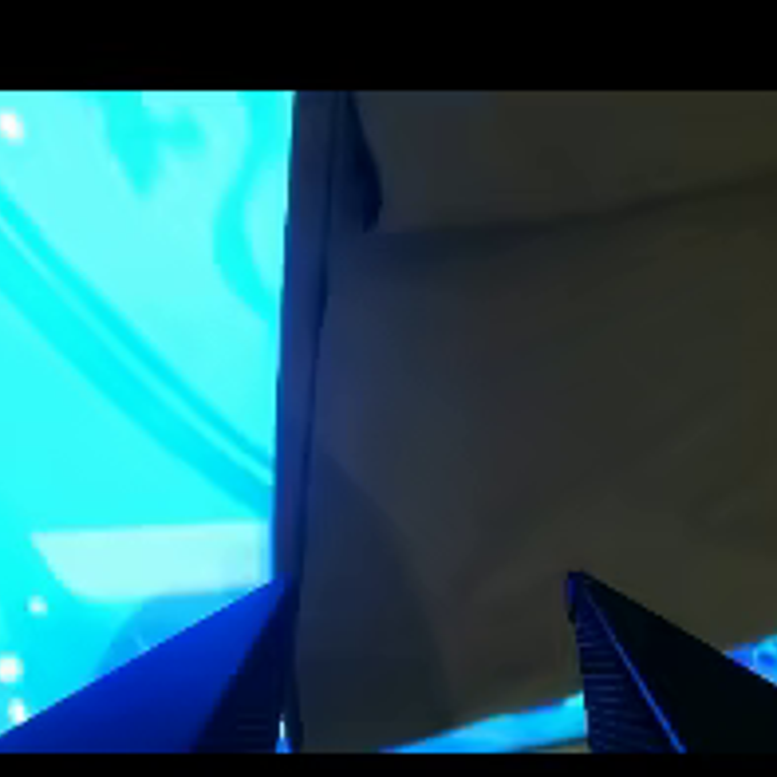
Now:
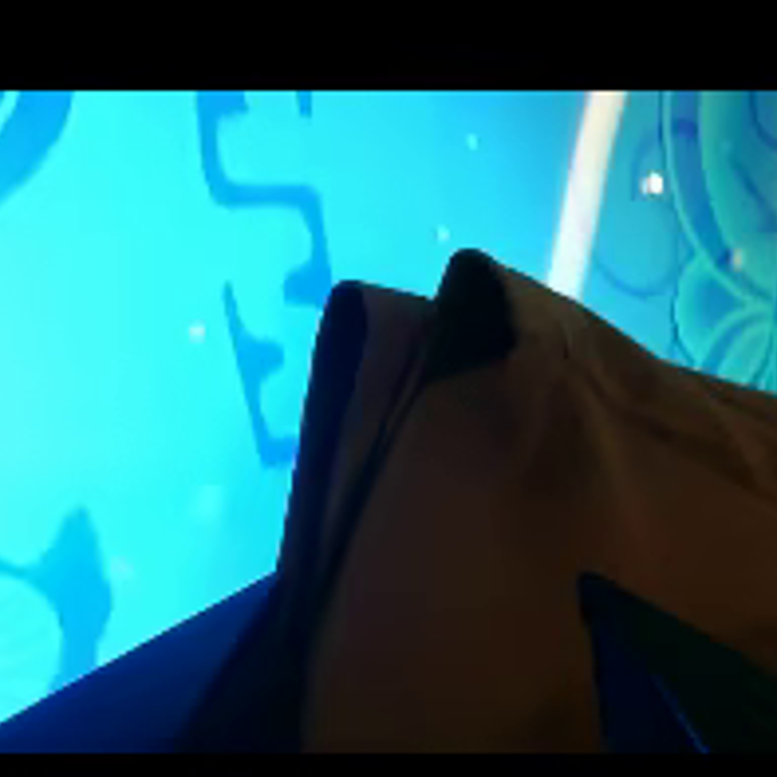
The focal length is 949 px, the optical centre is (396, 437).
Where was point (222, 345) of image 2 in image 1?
out of view
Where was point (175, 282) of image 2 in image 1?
out of view
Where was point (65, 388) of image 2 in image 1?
out of view
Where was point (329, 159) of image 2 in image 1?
out of view
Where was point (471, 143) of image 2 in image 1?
out of view
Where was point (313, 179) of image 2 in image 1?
out of view
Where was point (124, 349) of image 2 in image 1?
out of view
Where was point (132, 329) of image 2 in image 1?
out of view
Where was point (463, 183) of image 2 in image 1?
out of view
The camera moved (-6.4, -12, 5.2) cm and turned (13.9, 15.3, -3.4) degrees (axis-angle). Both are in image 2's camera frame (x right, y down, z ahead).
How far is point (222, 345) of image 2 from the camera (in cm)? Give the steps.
In image 1: out of view, so can't triangulate
Estimated depth: about 20.8 cm
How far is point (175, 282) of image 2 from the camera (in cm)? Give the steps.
In image 1: out of view, so can't triangulate
Estimated depth: about 20.0 cm
